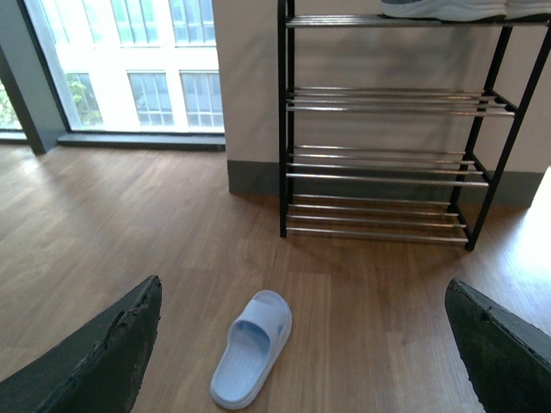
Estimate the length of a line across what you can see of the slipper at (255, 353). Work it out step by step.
Actual size: about 10.3 cm
Edge pixels: (227, 338), (273, 363)
Apparent size = sqrt((273 - 227)^2 + (363 - 338)^2) = 52 px
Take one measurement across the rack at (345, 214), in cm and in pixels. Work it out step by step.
Actual size: about 49.6 cm
Edge pixels: (279, 118), (516, 134)
Apparent size = sqrt((516 - 279)^2 + (134 - 118)^2) = 238 px
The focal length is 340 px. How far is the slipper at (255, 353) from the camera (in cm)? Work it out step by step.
Depth = focal length * actual size / apparent size = 340 * 10.3 / 52 = 67.3 cm
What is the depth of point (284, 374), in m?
0.630
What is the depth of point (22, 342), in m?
0.695
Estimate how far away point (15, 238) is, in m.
0.970
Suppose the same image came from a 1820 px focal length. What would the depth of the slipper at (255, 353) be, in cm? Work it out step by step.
Depth = focal length * actual size / apparent size = 1820 * 10.3 / 52 = 360.5 cm
